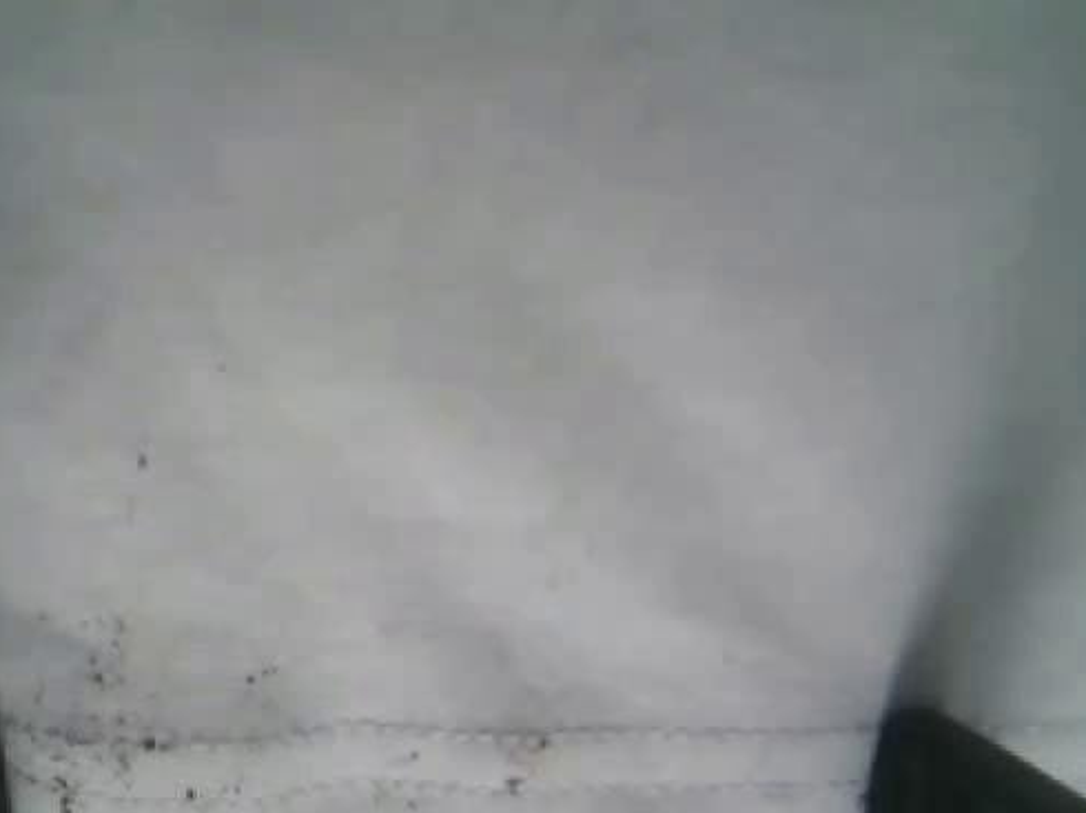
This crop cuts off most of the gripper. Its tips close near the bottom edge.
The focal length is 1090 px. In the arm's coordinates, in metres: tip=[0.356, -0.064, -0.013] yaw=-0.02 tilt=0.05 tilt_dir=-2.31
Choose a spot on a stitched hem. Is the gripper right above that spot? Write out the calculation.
Stitched hem: pixel (459, 767)
Spot straight below the gripper: (448, 793)
Gap right in the picture ≈ 0.001 m
Gap up in the picture ≈ 0.004 m
Picture right, in the arm's axes = (cos(yaw), sin(yaw)) = (cos(-0.02), sin(-0.02)) = (1.000, -0.020)
Picture up, in the arm's axes = (-sin(yaw), cos(yaw)) = (0.020, 1.000)
Move = gap right × picture right + gap up × picture up = 0.001 × (1.000, -0.020) + 0.004 × (0.020, 1.000) = (0.001, 0.004) m
New position = tip + move = (0.356, -0.064) + (0.001, 0.004) = (0.357, -0.060) m
Distance to move = √(0.001² + 0.004²) = 0.004 m
Lined up (within 0.02 m)? 0.004 < 0.02, so yes
